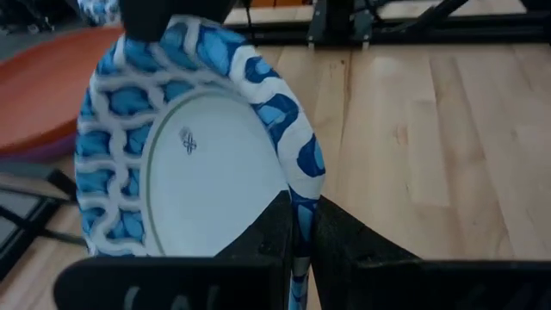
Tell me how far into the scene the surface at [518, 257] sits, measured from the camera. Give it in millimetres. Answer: 285 millimetres
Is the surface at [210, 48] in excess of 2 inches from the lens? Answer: Yes
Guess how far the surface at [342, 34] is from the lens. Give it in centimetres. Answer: 56.7 centimetres
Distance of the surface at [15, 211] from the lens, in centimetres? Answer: 36.9 centimetres
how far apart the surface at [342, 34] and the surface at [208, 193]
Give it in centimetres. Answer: 52.3 centimetres
